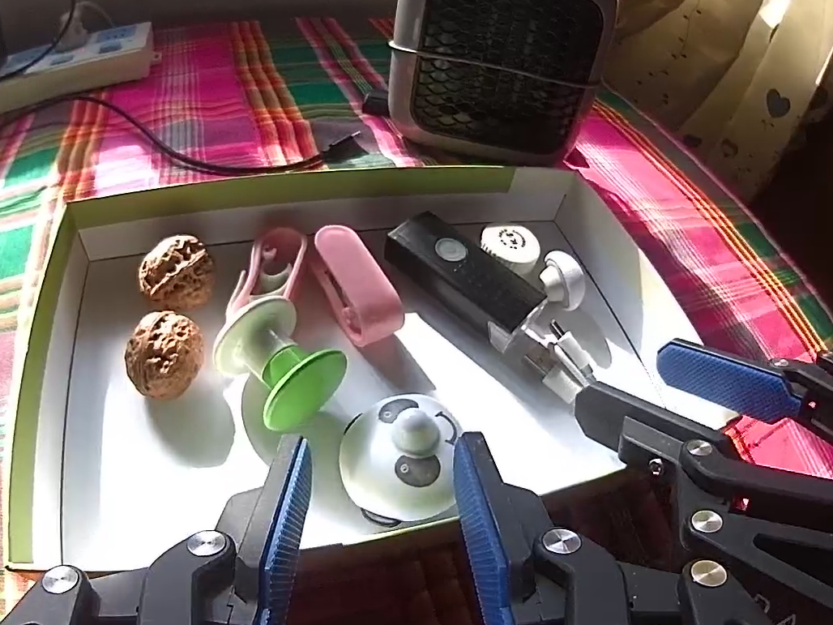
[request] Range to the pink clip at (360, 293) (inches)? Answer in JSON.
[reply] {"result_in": 7.0}
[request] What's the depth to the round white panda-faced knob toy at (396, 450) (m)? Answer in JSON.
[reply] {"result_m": 0.140}
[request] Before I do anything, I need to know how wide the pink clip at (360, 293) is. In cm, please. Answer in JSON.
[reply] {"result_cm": 2.4}
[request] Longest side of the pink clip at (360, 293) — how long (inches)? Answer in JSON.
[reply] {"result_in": 1.9}
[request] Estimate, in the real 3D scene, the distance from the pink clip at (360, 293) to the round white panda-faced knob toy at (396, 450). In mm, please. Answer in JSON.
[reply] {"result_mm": 61}
